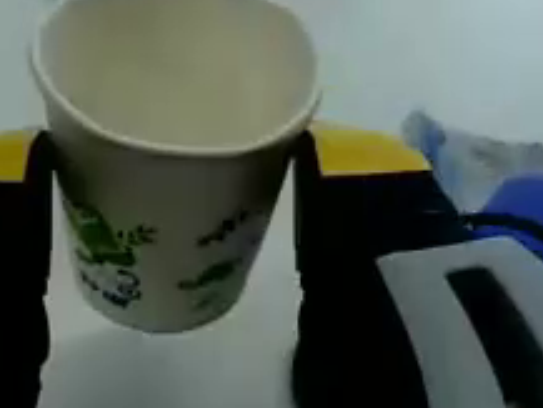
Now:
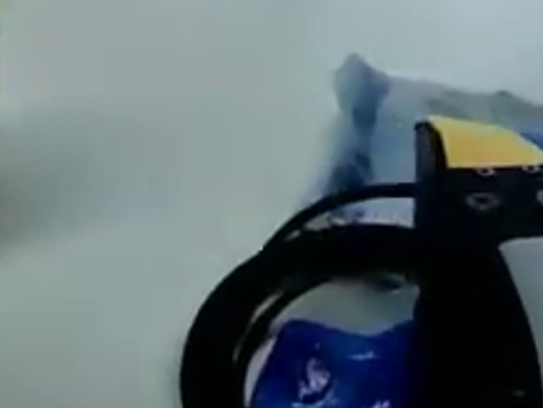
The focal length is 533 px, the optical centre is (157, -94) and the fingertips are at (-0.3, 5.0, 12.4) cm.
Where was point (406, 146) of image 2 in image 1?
[460, 187]
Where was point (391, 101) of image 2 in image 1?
[447, 149]
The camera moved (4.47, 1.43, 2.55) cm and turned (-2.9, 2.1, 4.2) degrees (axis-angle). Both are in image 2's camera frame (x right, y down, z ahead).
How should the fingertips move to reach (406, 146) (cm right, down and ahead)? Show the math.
Same point in image 1: (460, 187)
Lens distortion: too large to triangulate
Depth: about 20.4 cm
Right of the camera: about 11.2 cm
Down from the camera: about 10.8 cm
Offset = (right, down, depth) - fingertips = (11.2, 10.8, 20.4) - (-0.3, 5.0, 12.4) = (11.5, 5.8, 8.0) cm
If I closed now, would that point be between the fingertips? no
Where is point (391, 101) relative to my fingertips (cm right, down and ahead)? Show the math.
Same point in image 1: (447, 149)
Lens distortion: too large to triangulate
Depth: about 22.7 cm
Right of the camera: about 11.3 cm
Down from the camera: about 9.4 cm
Offset = (right, down, depth) - fingertips = (11.3, 9.4, 22.7) - (-0.3, 5.0, 12.4) = (11.6, 4.4, 10.3) cm
If I closed now, would that point be between the fingertips? no
